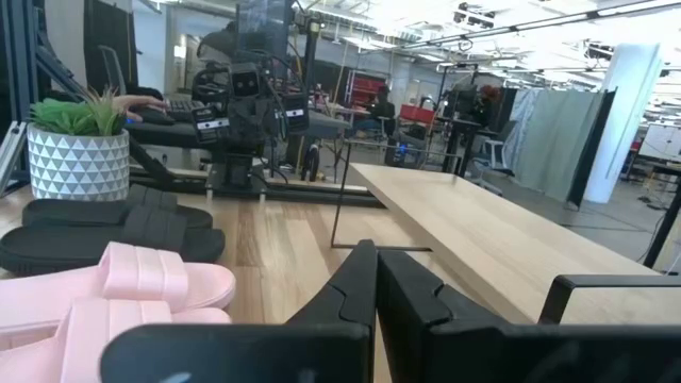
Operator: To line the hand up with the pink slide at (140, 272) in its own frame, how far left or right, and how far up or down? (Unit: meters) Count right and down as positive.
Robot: (-0.201, 0.128)
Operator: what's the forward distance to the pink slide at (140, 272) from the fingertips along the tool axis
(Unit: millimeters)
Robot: 180
